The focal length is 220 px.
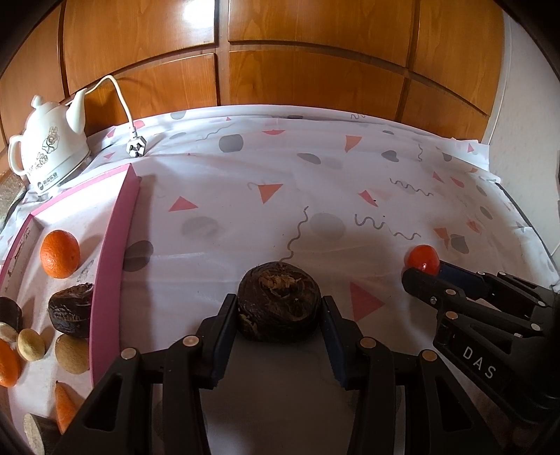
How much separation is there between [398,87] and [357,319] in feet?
1.549

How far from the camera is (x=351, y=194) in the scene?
207mm

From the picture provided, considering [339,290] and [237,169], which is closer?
[339,290]

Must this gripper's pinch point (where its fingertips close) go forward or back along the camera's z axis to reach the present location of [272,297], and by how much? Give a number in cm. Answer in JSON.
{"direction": "back", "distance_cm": 2.9}

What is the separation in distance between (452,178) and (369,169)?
0.611 feet

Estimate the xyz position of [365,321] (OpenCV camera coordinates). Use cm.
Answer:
(5.4, 4.7, 11.7)

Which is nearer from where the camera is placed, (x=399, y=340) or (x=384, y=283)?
(x=399, y=340)

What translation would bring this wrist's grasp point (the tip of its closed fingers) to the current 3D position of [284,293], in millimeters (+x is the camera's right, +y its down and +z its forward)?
(3, -11, -28)

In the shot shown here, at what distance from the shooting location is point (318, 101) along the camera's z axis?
34.6cm

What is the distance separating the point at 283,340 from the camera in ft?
0.323

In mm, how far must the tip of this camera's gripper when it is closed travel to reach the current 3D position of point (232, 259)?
41

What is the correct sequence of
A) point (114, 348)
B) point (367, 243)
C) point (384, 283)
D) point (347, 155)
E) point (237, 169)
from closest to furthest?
1. point (114, 348)
2. point (384, 283)
3. point (367, 243)
4. point (237, 169)
5. point (347, 155)

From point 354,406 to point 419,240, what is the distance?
153 mm

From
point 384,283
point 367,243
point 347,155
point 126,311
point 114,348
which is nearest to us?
point 114,348

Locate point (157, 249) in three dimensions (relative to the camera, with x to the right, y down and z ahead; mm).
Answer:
(-88, 4, 140)

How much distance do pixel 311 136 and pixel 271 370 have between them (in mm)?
258

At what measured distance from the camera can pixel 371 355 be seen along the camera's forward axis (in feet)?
0.218

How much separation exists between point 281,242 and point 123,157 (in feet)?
0.985

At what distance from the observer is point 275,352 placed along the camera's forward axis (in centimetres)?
10.3

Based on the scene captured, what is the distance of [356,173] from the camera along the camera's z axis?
0.235 metres

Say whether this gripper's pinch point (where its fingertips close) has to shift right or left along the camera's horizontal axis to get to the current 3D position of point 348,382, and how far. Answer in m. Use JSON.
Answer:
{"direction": "right", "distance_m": 0.025}

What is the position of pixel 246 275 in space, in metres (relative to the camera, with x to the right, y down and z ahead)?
(-0.017, 0.017, 0.115)

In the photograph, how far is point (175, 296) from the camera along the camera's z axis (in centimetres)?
11.8

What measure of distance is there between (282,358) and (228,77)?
1.387ft

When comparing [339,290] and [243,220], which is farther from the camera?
[243,220]

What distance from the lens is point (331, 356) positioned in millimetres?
83

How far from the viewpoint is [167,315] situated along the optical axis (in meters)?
0.109
